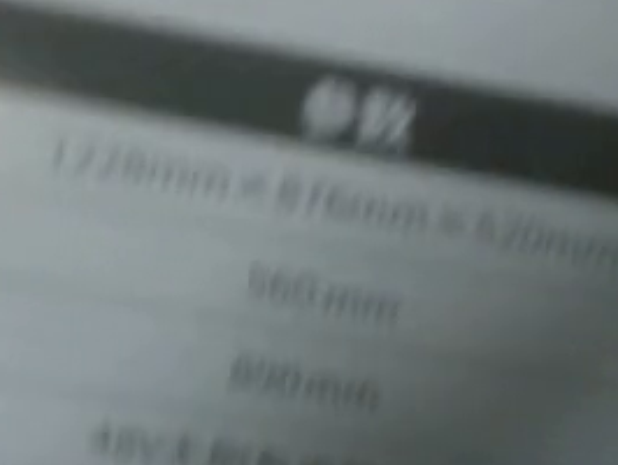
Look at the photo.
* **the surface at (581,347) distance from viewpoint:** 11.4 cm
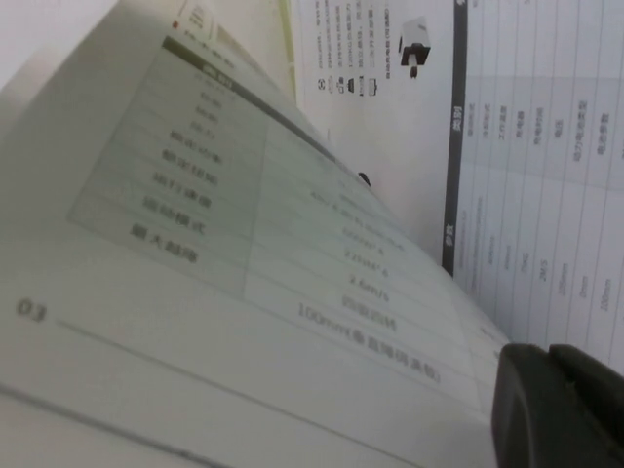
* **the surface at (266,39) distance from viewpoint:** 35.9 cm
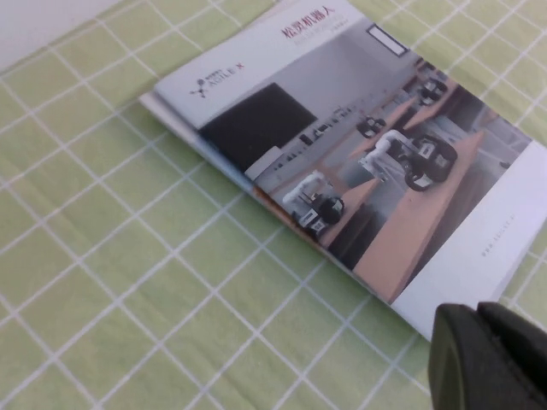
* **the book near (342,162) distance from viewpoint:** 42.3 cm
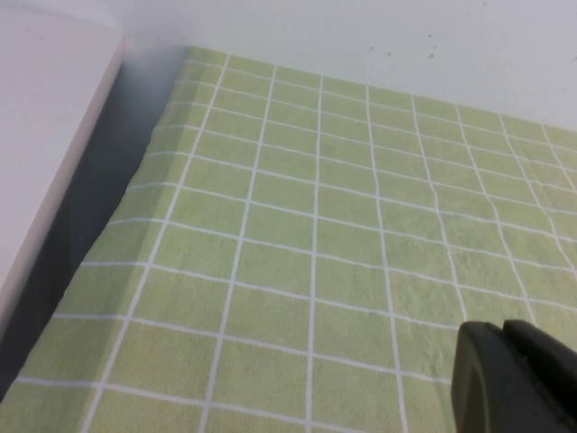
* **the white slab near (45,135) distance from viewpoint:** 40.1 cm
